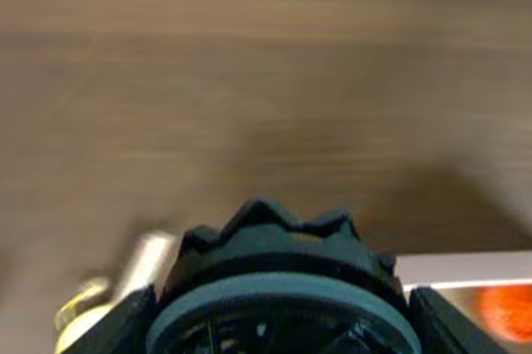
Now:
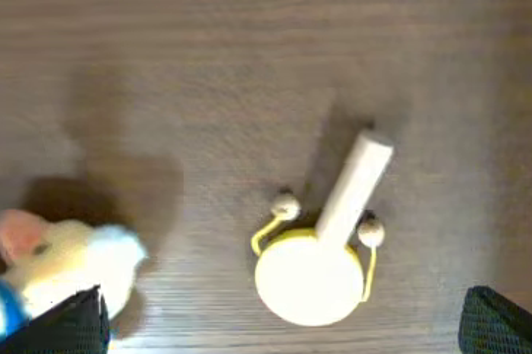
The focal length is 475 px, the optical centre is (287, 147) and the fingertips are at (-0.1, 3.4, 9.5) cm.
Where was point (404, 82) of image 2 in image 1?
[182, 201]
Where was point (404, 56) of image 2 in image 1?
[181, 183]
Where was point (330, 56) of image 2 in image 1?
[131, 183]
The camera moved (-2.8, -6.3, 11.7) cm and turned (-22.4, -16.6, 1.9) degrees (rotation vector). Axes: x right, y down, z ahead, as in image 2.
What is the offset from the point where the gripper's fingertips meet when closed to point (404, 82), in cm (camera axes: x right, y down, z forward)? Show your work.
Match in image 1: (182, 201)
Lens distortion: small
Corrected for the turn = (182, 201) rotated by (22.4, 16.6, -1.9) degrees = (321, 12)
Shift in x = 321 - 404 = -83 px
Pixels from centre = 321 - 287 = 34 px
Depth = (focal length * move right - pixels from centre * move ahead) / shift = (475 * (-2.8) - 34 * 11.7) / (-83) = (-1330 - 397.8) / (-83) = -1727.8 / (-83) = 20.8 cm
Right of the camera = (x - centre x) * depth / focal length = (404 - 287) * 20.8 / 475 = 5.1 cm
Down from the camera = (y - centre y) * depth / focal length = (82 - 147) * 20.8 / 475 = -2.8 cm
Offset = (right, down, depth) - fingertips = (5.1, -2.8, 20.8) - (-0.1, 3.4, 9.5) = (5.2, -6.2, 11.3) cm
Is that point where the fingertips would close? no
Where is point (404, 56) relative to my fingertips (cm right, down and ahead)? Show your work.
Match in image 1: (181, 183)
Lens distortion: small
Corrected for the turn = (181, 183) rotated by (22.4, 16.6, -1.9) degrees = (319, -7)
Shift in x = 319 - 404 = -85 px
Pixels from centre = 319 - 287 = 32 px
Depth = (focal length * move right - pixels from centre * move ahead) / shift = (475 * (-2.8) - 32 * 11.7) / (-85) = (-1330 - 374.4) / (-85) = -1704.4 / (-85) = 20.1 cm
Right of the camera = (x - centre x) * depth / focal length = (404 - 287) * 20.1 / 475 = 5.0 cm
Down from the camera = (y - centre y) * depth / focal length = (56 - 147) * 20.1 / 475 = -3.9 cm
Offset = (right, down, depth) - fingertips = (5.0, -3.9, 20.1) - (-0.1, 3.4, 9.5) = (5.1, -7.3, 10.6) cm
Is that point where the fingertips would close? no
